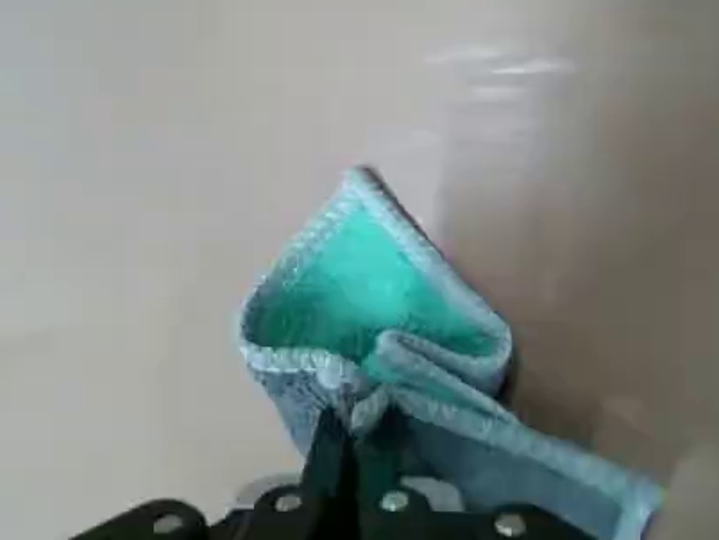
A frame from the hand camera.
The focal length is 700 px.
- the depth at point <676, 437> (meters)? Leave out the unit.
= 0.151
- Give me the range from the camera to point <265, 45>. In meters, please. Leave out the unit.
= 0.165
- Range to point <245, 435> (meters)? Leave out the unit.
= 0.211
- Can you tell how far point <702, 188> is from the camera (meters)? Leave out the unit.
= 0.131
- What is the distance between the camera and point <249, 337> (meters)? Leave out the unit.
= 0.161
